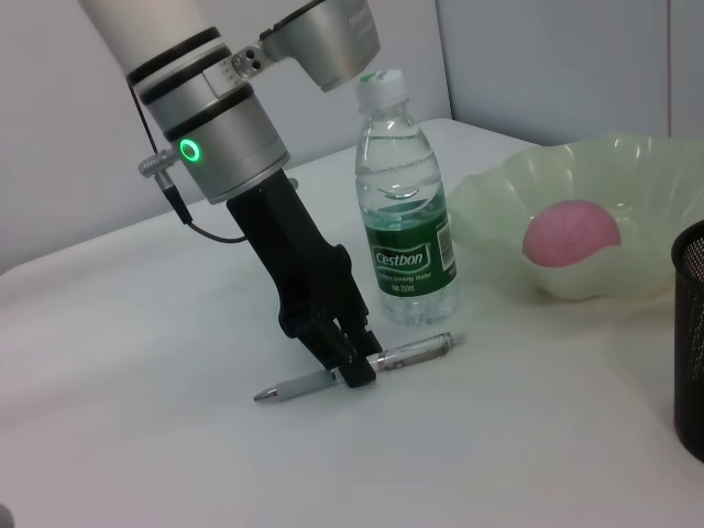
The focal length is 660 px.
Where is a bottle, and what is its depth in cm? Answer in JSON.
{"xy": [399, 182], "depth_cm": 44.1}
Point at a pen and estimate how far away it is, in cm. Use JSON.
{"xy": [436, 347], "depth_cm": 46.1}
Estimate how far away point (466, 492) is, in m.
0.349
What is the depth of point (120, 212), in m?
0.838
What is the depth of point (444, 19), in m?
0.889
